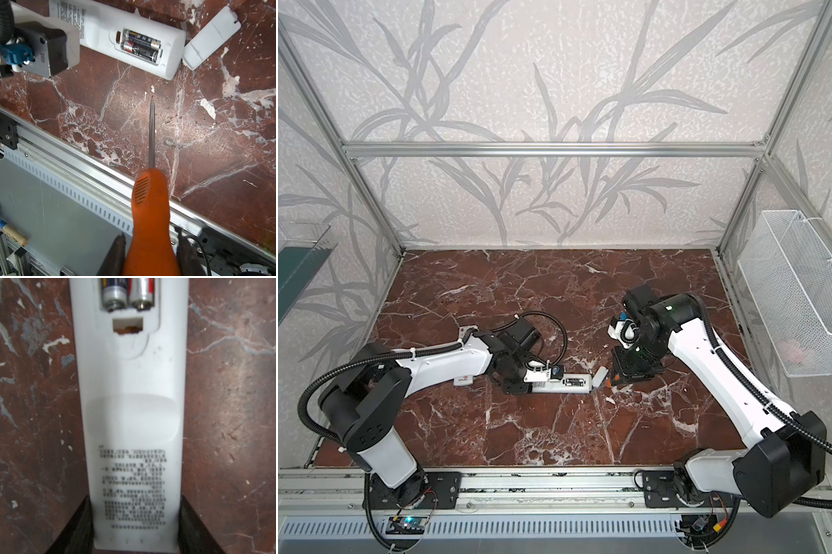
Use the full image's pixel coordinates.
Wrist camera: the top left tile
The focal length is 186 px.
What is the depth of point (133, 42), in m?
0.207
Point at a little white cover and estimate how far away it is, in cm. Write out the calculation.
Position in the image: (211, 38)
Edge pixels: (201, 29), (219, 47)
Size in pixels = √((219 - 201)² + (47 - 29)²) = 25 px
Actual size ≈ 2.5 cm
Depth = focal length · actual size / size in pixels = 186 · 2.5 / 25 = 18.6 cm
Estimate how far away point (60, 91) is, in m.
0.308
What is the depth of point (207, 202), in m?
0.273
